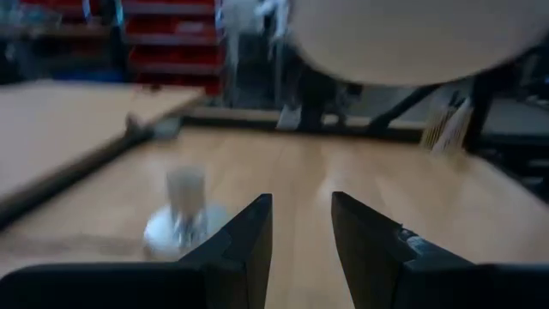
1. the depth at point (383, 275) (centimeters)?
6.7
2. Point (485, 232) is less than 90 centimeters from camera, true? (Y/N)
Y.
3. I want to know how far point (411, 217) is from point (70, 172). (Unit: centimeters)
51.1
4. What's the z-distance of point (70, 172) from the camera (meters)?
0.426
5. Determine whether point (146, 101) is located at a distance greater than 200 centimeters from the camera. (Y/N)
N.
